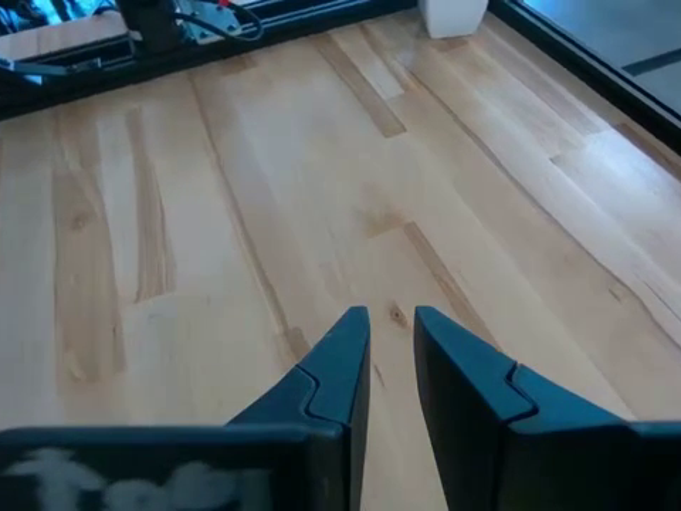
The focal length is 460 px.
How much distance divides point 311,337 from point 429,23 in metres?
0.369

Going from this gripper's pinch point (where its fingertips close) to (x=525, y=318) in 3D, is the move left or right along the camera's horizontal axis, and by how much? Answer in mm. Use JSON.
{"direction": "right", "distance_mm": 104}

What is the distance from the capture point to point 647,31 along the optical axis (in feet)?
6.535

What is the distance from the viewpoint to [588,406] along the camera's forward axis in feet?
0.203

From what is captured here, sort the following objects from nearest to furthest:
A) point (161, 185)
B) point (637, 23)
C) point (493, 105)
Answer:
point (161, 185), point (493, 105), point (637, 23)

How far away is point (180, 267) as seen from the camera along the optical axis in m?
0.341

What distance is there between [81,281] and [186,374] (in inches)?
4.66

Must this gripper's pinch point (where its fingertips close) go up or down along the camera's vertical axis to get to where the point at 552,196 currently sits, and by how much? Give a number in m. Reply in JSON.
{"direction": "up", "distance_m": 0.064}

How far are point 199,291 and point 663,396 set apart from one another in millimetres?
297

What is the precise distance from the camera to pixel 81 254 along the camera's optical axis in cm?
35.6

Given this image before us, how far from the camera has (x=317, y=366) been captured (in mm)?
75

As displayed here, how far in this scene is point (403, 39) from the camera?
0.506 meters

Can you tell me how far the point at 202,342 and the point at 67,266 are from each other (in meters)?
0.134

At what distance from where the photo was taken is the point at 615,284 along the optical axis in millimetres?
301

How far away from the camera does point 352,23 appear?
53.5 cm

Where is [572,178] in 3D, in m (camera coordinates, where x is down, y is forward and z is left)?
(-0.062, 0.361, -0.185)

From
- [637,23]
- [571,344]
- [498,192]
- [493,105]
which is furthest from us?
[637,23]

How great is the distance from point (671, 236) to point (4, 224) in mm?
514

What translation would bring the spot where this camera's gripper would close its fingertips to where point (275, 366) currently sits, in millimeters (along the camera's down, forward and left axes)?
(51, 179, 54)

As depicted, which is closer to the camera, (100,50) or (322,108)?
(322,108)

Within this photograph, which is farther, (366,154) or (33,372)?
(366,154)

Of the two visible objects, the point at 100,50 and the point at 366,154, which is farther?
the point at 100,50

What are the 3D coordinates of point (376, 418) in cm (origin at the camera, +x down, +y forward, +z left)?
(9.3, 26.3, -2.1)

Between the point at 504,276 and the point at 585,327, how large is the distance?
0.059 meters

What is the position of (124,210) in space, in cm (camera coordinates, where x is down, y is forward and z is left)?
(-3.6, 38.1, 17.6)

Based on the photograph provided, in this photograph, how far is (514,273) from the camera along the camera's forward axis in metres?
0.313

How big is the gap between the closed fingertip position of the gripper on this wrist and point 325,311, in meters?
0.201
